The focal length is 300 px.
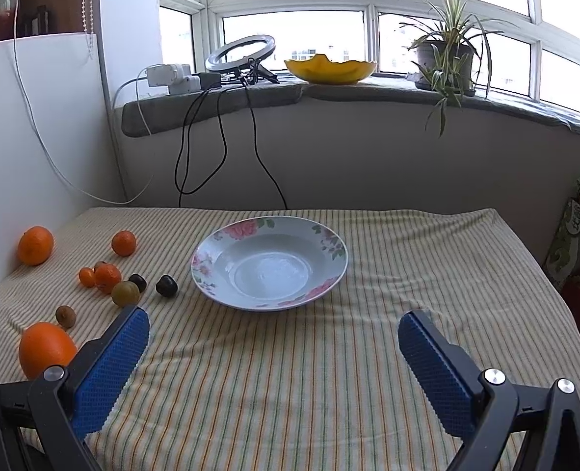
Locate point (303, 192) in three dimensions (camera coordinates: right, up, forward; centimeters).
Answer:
(3.0, 9.1, 63.3)

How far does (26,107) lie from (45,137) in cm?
7.7

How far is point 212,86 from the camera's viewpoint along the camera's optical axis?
58.9 cm

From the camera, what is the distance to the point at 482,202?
0.593 meters

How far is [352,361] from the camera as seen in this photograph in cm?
24.7

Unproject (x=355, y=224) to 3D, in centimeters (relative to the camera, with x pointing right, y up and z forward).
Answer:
(9.9, 1.6, 44.8)

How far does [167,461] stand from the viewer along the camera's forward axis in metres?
0.163

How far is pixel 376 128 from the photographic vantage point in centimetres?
54.6

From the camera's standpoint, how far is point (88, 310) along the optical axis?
29.6 cm

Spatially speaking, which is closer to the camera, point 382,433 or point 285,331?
point 382,433

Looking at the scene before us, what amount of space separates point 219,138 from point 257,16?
0.898 meters

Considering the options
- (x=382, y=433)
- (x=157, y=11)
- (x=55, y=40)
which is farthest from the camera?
(x=157, y=11)

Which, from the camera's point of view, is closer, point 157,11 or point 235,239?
point 235,239

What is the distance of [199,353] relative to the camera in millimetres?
256

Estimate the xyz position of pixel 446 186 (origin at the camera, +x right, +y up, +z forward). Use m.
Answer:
(0.339, 0.103, 0.585)

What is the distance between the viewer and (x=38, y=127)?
1.273ft

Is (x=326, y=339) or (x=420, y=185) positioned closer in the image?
(x=326, y=339)

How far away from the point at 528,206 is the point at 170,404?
31.91 inches

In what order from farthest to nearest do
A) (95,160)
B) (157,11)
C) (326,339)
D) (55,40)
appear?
1. (157,11)
2. (95,160)
3. (55,40)
4. (326,339)

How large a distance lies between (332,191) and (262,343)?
41.9 cm

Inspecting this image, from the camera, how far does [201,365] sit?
0.246m

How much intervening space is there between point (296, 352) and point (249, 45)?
3.385 feet

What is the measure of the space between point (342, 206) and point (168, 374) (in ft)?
1.633
